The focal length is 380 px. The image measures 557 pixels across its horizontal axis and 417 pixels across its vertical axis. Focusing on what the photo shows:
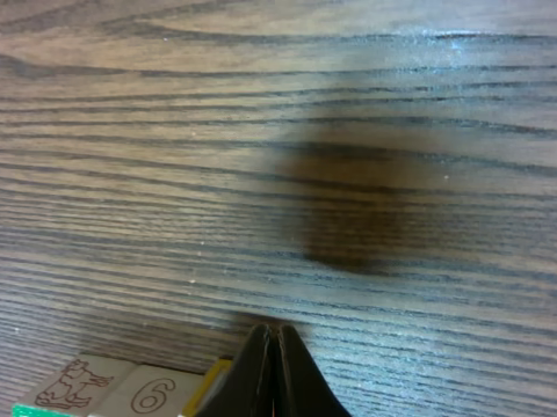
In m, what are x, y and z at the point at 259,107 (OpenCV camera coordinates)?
(-0.006, -0.031, 0.114)

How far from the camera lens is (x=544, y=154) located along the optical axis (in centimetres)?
9.9

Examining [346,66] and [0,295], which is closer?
[346,66]

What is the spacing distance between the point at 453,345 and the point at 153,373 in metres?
0.10

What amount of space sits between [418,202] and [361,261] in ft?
0.08

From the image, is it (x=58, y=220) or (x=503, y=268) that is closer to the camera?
(x=503, y=268)

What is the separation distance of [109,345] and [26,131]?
8.8cm

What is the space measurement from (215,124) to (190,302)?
2.49 inches

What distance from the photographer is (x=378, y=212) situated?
11.2 cm

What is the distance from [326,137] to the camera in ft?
0.36

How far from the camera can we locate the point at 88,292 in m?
0.14

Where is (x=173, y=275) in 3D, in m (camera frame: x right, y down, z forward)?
(-0.037, 0.024, 0.133)

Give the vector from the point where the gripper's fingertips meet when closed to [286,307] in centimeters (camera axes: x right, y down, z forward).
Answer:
(0.4, -0.2, 3.0)

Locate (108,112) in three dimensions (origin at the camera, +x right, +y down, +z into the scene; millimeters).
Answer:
(-58, -33, 127)

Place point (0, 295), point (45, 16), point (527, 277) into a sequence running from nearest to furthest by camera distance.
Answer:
point (527, 277)
point (45, 16)
point (0, 295)

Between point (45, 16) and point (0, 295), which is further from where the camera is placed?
point (0, 295)

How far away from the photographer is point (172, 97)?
12.1 centimetres

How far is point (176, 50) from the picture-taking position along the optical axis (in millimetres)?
117

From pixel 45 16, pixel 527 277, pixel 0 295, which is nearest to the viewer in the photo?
pixel 527 277

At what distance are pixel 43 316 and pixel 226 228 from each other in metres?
0.09

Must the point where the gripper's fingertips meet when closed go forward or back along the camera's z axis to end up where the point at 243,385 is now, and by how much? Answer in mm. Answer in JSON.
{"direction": "back", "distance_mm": 32}

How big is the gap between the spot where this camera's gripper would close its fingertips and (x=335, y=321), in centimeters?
3.4

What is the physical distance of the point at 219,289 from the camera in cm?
13.0

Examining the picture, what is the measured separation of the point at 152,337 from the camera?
14.1 centimetres

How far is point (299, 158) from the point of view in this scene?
114 millimetres

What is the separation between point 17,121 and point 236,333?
112mm

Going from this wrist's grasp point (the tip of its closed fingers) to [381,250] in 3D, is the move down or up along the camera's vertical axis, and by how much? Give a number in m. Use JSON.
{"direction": "up", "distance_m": 0.022}
